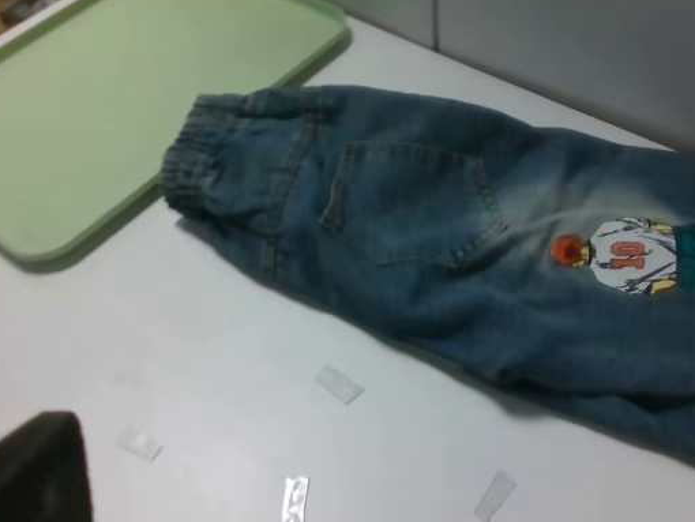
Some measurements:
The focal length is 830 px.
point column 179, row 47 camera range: 77 centimeters
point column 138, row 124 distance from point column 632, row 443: 47 centimeters
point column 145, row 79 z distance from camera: 75 centimeters
